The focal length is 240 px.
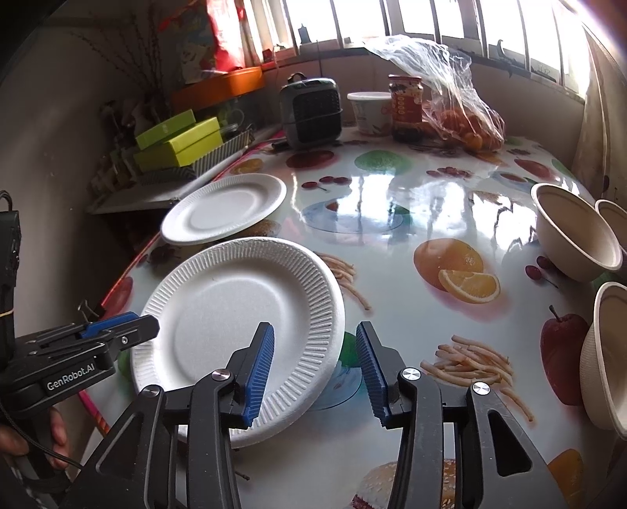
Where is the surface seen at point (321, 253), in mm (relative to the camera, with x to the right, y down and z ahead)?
(8, -11, 214)

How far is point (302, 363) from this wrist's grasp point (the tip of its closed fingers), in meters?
0.02

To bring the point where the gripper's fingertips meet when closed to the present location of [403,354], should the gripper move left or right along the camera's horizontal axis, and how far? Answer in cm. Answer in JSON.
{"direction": "right", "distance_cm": 5.6}

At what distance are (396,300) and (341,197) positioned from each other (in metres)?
0.15

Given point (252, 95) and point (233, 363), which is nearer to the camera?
point (233, 363)

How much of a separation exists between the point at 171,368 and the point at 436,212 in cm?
28.4

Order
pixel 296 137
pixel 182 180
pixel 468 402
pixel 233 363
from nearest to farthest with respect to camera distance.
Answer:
pixel 468 402 → pixel 233 363 → pixel 296 137 → pixel 182 180

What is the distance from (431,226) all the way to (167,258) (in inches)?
11.83

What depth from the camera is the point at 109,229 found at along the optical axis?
76.0 cm

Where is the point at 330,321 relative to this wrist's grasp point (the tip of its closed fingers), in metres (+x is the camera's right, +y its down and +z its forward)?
(0.010, -0.003, 0.015)

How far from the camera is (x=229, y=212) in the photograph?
288mm

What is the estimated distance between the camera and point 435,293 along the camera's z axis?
16.4 centimetres

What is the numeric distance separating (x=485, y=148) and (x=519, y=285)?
33.6 cm

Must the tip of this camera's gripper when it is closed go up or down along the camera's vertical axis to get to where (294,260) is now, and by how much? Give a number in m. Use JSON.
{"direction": "up", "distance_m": 0.041}

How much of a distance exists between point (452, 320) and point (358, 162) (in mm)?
278

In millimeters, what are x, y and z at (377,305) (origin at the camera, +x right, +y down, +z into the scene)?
(46, 28, 167)

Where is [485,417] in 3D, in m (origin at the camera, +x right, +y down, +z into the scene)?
(0.051, 0.045, 0.048)

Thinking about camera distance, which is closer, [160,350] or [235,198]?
[160,350]

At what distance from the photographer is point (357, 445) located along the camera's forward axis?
104 millimetres

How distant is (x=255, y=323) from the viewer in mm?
168

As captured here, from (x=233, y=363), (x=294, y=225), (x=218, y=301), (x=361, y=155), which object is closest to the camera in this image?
(x=233, y=363)

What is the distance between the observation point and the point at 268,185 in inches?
12.40

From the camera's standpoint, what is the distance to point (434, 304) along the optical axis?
158 mm

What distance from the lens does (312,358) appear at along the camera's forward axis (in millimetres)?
132

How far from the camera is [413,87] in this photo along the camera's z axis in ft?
1.01

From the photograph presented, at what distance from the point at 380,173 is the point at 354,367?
0.860ft

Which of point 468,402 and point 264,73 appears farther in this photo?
point 264,73
